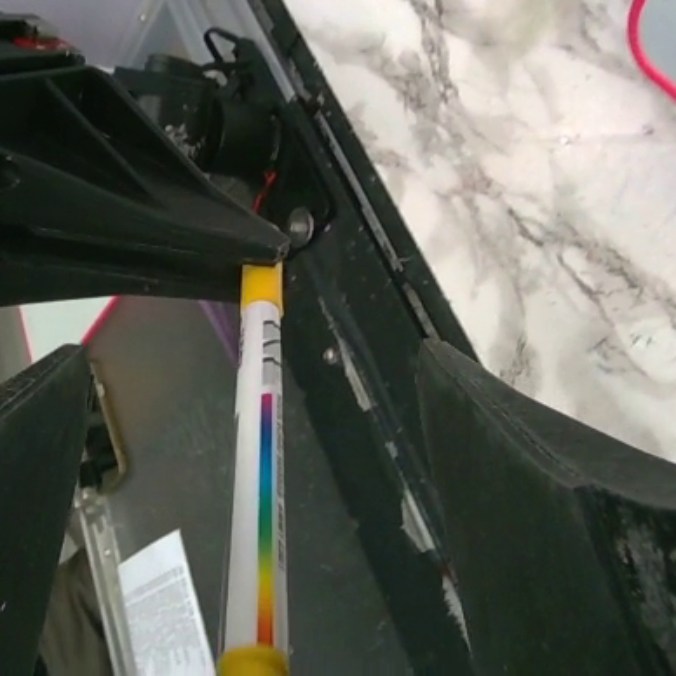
How far are the gripper fingertips from the rainbow-striped marker? (Unit: mm)
Answer: 58 millimeters
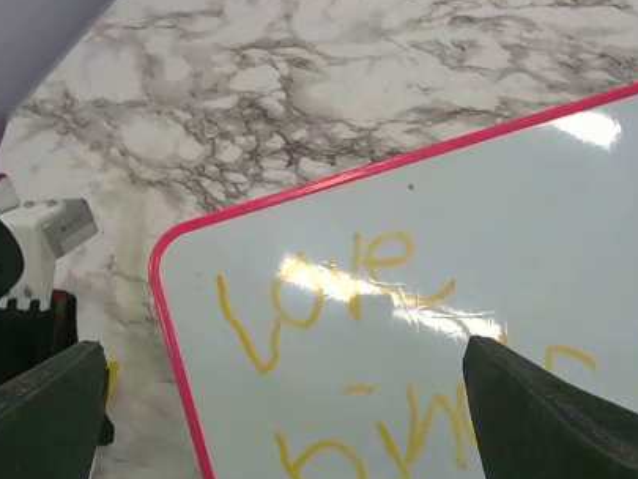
How far are the gripper fingertips from the whiteboard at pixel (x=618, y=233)? (Unit: mm)
Answer: 225 millimeters
